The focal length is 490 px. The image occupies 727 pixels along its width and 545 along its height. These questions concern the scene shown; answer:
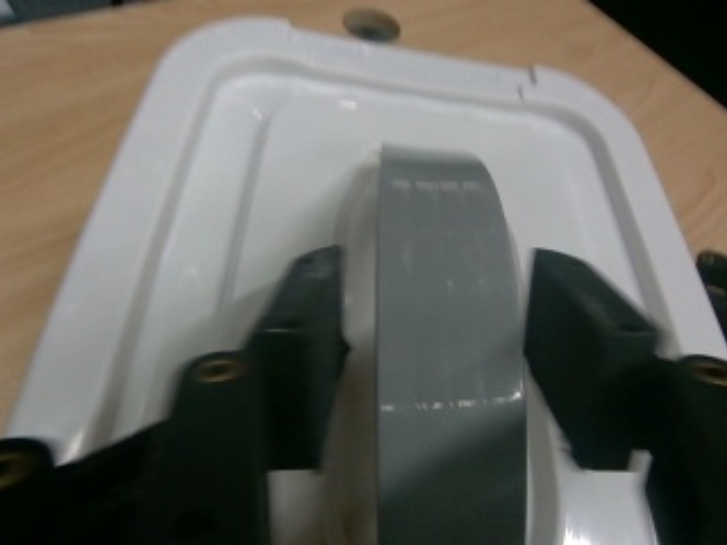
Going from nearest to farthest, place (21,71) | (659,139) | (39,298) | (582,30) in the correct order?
(39,298), (21,71), (659,139), (582,30)

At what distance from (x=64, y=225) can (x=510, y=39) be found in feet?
1.25

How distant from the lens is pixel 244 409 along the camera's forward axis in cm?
6.4

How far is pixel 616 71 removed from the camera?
0.43m

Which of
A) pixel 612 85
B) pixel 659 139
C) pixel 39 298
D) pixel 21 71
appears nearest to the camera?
pixel 39 298

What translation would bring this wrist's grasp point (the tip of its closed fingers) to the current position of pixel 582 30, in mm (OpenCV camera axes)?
(196, -242, 350)

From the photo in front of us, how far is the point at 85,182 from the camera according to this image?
289 millimetres

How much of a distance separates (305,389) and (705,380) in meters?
0.06

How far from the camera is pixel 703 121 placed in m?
0.42

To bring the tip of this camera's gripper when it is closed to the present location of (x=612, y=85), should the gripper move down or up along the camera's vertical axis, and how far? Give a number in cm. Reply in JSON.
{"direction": "up", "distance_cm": 17.4}

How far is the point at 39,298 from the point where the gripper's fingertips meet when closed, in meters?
0.22

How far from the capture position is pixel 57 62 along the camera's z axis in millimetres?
337

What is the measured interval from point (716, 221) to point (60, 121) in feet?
1.49

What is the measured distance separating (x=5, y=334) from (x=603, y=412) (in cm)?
26.1

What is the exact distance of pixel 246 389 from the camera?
0.223ft

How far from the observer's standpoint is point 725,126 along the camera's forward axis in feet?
1.37

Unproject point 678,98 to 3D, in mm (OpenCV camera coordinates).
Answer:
(285, -157, 428)

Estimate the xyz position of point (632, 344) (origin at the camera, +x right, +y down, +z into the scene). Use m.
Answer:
(0.041, 0.011, 0.073)

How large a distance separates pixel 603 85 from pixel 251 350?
45.0 centimetres

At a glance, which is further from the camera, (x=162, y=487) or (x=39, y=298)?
(x=39, y=298)

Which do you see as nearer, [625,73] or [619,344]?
[619,344]

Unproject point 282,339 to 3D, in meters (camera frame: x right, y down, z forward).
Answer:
(-0.012, 0.010, 0.076)

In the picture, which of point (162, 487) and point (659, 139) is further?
point (659, 139)

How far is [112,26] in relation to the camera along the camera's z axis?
36.4 centimetres

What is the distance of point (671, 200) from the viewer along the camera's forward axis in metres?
0.36

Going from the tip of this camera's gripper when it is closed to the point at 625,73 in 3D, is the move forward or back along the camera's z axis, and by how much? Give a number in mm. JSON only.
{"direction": "forward", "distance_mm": 323}
